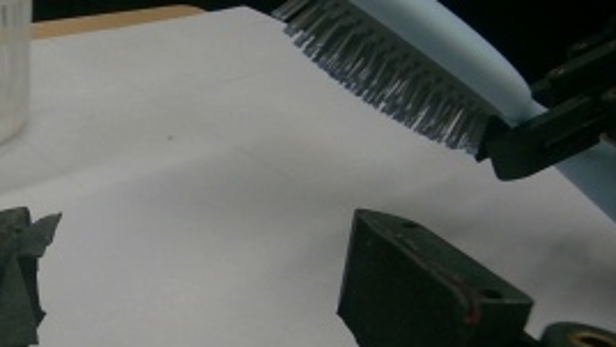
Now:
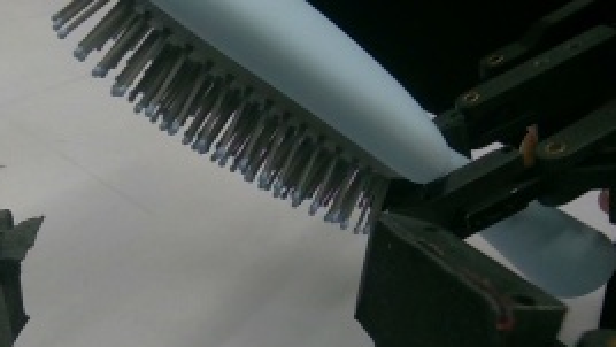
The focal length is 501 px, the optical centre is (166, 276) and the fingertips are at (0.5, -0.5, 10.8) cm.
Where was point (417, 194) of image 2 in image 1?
[507, 133]
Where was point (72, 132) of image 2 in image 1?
[222, 116]
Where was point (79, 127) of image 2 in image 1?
[228, 113]
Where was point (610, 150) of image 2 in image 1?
out of view
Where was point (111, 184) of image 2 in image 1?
[253, 154]
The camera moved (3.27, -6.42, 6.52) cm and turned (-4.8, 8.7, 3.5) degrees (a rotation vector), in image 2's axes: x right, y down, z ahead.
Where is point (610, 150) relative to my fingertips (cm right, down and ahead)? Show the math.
In image 1: out of view, so can't triangulate
Depth by eye ≈ 14.1 cm
Right of the camera = (x - centre x) · depth / focal length = (610 - 166) · 14.1 / 501 = 12.5 cm
Down from the camera = (y - centre y) · depth / focal length = (150 - 276) · 14.1 / 501 = -3.5 cm
From the fingertips = (right, down, depth) - fingertips = (12.5, -3.5, 14.1) - (0.5, -0.5, 10.8) = (12.0, -3.0, 3.3) cm
Between the fingers? no
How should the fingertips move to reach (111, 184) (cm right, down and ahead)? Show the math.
In image 1: (253, 154)
Lens distortion: small
With the camera's turn undone = (253, 154) rotated by (4.8, -8.7, -3.5) degrees = (168, 108)
Shift in y = 108 - 184 = -76 px
Pixels from centre = 108 - 276 = -168 px
Depth = (focal length · move down - pixels from centre · move ahead) / shift = (501 · (-6.42) - (-168) · 6.52) / (-76) = (-3216.42 - (-1095.36)) / (-76) = -2121.06 / (-76) = 27.9 cm
Right of the camera = (x - centre x) · depth / focal length = (111 - 166) · 27.9 / 501 = -3.1 cm
Down from the camera = (y - centre y) · depth / focal length = (184 - 276) · 27.9 / 501 = -5.1 cm
From the fingertips = (right, down, depth) - fingertips = (-3.1, -5.1, 27.9) - (0.5, -0.5, 10.8) = (-3.6, -4.6, 17.1) cm
Between the fingers? no
